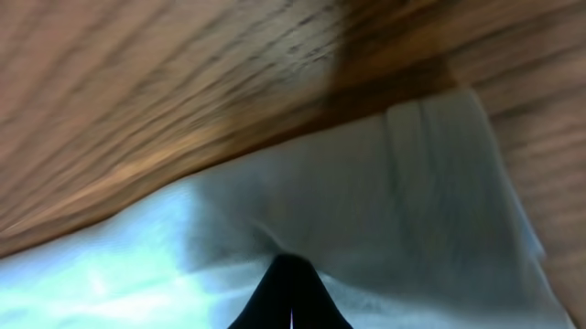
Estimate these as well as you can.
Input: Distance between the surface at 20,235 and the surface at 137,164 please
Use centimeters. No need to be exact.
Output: about 8 centimeters
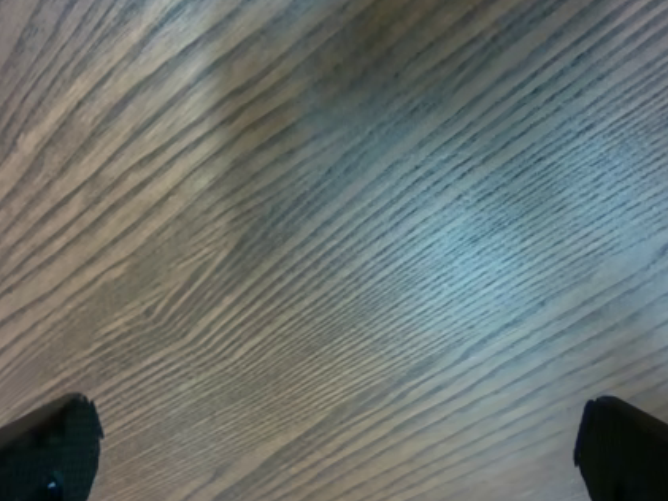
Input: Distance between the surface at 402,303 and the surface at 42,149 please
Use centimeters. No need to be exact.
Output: about 14 centimeters
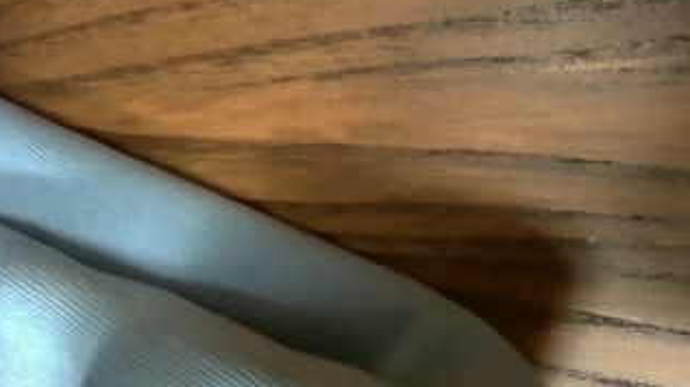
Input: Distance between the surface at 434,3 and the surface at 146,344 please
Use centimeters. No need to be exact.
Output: about 6 centimeters
